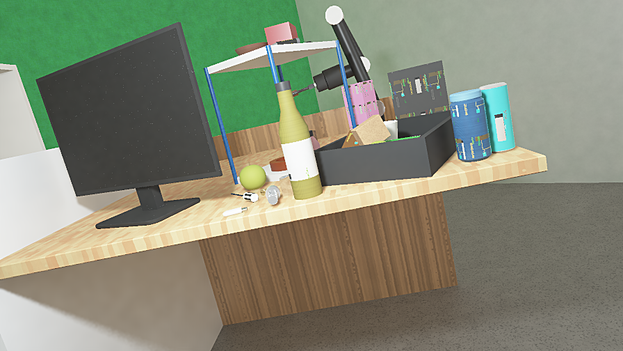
Please determine whether the bottle located at [297, 146] is closer to the camera than the box located at [418, 90].
a) No
b) Yes
-> b
Please determine whether the bolt located at [272, 194] is closer to the camera than the monitor located at [133, 124].
a) Yes
b) No
-> a
Please determine whether the spot at [205, 285] is closer to the camera than the spot at [279, 170].
a) Yes
b) No
-> b
Please determine whether the spot at [303, 164] is closer to the camera than the spot at [110, 100].
a) Yes
b) No
-> a
Please determine whether the spot at [150, 104] is closer to the camera than the spot at [234, 136].
a) No
b) Yes
-> b
